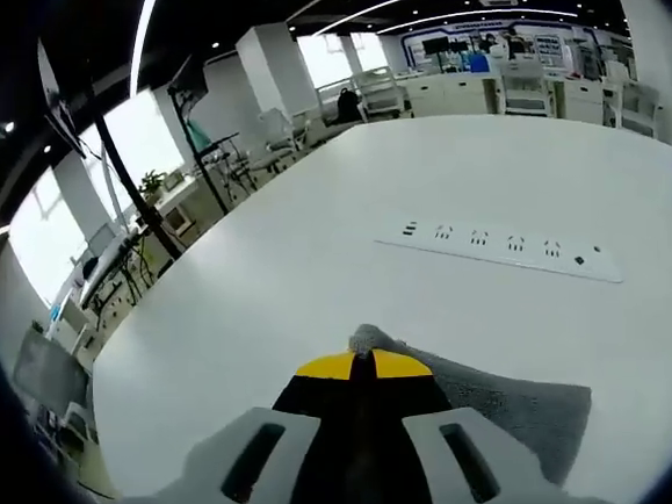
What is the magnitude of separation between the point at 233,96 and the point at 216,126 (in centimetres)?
69.9

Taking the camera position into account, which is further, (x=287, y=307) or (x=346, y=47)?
(x=346, y=47)

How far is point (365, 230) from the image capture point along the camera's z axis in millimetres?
321

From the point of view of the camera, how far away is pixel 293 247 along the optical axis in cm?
35.2

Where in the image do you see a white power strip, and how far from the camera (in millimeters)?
(500,246), 212 millimeters

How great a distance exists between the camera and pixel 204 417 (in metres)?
0.180

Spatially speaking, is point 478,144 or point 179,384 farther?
point 478,144

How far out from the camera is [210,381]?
0.215 metres

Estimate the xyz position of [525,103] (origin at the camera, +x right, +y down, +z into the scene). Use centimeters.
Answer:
(161.1, -127.7, 135.3)

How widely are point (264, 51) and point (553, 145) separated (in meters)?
4.368

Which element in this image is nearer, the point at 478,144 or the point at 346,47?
the point at 478,144

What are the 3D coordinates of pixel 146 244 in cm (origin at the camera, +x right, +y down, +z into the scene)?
(-212.7, -5.4, 214.8)

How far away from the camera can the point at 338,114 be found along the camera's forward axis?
2345 mm

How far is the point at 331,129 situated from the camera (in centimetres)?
234.3

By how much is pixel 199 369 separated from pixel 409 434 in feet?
0.890

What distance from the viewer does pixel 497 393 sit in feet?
0.356

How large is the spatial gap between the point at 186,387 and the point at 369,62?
23.073ft

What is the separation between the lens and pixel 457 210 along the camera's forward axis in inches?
11.02
